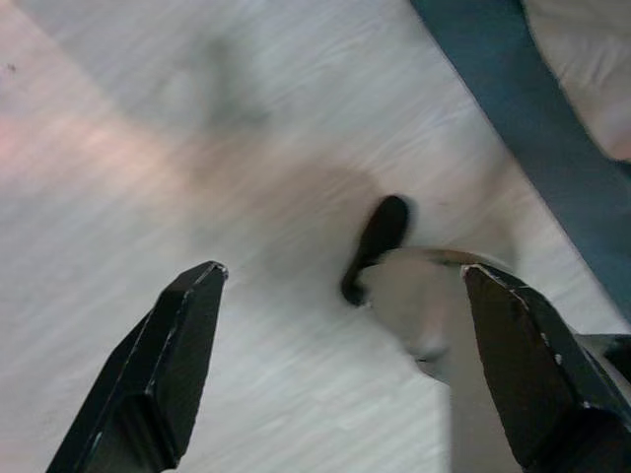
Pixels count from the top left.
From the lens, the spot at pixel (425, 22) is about 61.8 cm away.
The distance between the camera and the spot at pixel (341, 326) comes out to 68.3 cm.
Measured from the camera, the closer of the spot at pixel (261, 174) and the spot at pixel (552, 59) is the spot at pixel (552, 59).
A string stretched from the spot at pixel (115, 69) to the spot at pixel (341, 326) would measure 56.1 cm.
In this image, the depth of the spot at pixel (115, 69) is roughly 65.0 cm.
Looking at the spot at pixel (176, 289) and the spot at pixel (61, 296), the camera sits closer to the spot at pixel (176, 289).
